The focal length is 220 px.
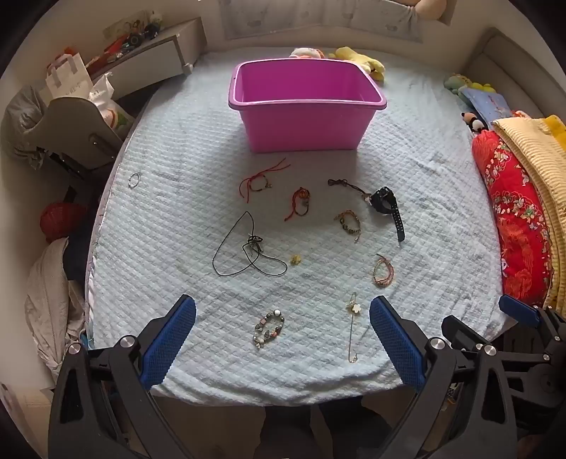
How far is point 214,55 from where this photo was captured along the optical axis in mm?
829

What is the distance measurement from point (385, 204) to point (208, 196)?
17.56 inches

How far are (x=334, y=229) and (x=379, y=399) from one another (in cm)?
105.1

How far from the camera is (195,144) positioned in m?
0.58

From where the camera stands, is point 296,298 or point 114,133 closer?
point 296,298

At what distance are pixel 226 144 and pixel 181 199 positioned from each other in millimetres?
206

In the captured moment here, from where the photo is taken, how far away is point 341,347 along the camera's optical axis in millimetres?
389

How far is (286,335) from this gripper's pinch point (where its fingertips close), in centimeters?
31.7

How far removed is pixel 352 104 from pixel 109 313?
0.77 m

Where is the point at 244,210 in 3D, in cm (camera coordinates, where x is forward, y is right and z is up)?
(50.0, -8.9, 6.1)

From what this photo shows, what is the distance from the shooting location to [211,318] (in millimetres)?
415

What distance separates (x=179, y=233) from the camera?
1.582ft

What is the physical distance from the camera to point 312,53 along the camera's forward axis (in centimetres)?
66.6

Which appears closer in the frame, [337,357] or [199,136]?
[337,357]

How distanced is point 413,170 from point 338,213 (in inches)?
11.72

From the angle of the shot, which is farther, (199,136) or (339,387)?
(199,136)

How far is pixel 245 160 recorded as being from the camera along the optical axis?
554 mm

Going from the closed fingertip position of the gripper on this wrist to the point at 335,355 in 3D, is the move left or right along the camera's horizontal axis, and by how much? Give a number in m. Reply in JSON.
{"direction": "right", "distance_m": 0.106}

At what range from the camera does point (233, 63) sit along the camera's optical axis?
30.91 inches

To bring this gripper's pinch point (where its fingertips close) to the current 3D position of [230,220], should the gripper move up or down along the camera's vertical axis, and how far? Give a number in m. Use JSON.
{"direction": "up", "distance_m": 0.072}

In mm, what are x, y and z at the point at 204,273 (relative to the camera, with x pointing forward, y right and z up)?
(449, -172, -80)

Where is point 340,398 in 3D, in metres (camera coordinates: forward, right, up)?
(0.355, 0.122, -0.346)

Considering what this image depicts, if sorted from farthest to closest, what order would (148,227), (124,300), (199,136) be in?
(199,136)
(148,227)
(124,300)

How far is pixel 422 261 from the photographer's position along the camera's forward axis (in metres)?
0.45

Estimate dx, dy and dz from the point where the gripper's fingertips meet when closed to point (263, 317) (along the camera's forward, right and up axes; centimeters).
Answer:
(28.2, -4.0, -12.8)

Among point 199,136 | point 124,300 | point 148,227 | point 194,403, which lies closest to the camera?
point 194,403

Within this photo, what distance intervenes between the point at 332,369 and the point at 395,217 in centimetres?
37.7
